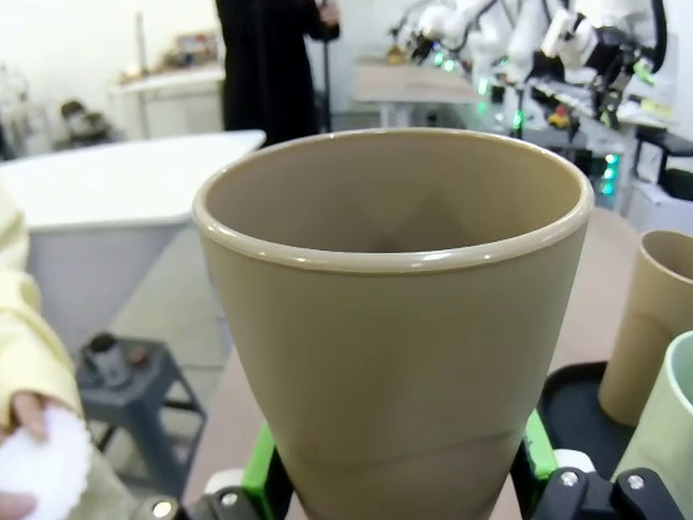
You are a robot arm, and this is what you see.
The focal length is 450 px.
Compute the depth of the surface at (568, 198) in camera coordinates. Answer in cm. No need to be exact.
8 centimeters.

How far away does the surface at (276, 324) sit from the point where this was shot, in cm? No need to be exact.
7 centimeters.

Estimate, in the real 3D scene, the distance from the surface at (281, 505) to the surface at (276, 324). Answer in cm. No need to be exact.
7 centimeters.

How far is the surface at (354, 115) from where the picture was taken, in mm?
4511 millimeters.

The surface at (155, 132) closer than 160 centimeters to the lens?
No.

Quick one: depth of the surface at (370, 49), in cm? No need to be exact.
431 centimeters.

